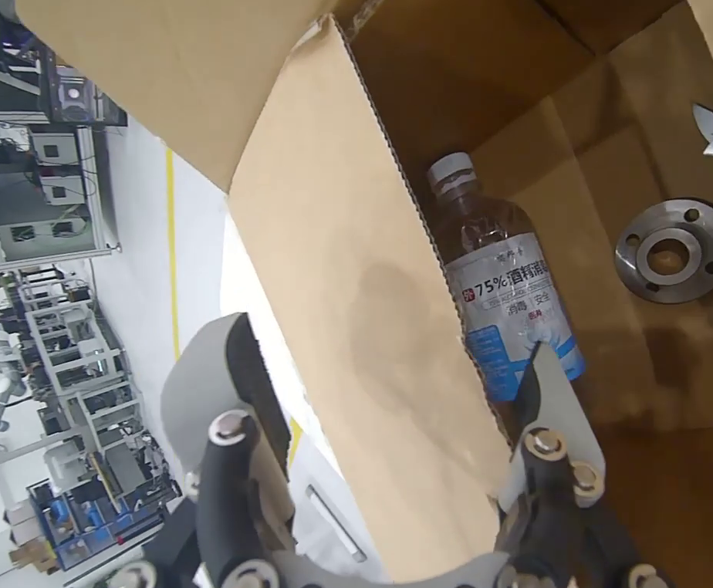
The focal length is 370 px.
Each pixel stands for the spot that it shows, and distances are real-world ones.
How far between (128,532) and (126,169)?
202.27 inches

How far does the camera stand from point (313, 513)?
1945 millimetres

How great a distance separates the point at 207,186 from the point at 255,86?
1.973 meters

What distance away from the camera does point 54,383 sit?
428.2cm

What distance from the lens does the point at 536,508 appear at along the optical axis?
68mm

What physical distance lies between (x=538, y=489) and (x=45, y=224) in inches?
157.36

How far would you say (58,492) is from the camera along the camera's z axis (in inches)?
186.86

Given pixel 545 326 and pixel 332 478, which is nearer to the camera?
pixel 545 326

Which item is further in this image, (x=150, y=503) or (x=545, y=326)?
(x=150, y=503)

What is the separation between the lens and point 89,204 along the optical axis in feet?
10.262

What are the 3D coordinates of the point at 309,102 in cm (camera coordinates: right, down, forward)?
(-1.8, -7.4, 15.4)

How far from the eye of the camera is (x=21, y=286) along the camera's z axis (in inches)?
175.29

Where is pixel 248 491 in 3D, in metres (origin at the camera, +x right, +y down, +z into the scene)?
(-0.023, 0.042, 0.075)

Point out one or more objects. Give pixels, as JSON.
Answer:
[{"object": "round metal flange", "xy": [673, 251]}, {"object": "clear bottle", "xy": [507, 279]}]

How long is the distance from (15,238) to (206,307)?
1.939 metres

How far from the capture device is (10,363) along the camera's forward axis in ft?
13.679

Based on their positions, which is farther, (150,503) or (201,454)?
(150,503)

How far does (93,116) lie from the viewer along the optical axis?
8.090 ft
